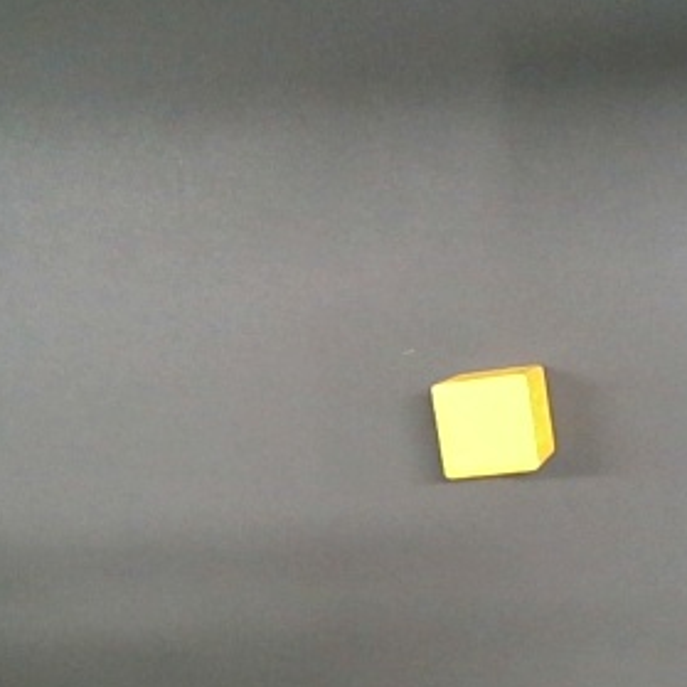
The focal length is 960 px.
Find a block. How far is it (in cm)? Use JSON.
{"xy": [493, 414], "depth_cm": 48.1}
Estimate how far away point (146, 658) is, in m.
0.591
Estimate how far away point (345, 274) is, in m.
0.534
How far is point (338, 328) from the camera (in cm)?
53.9
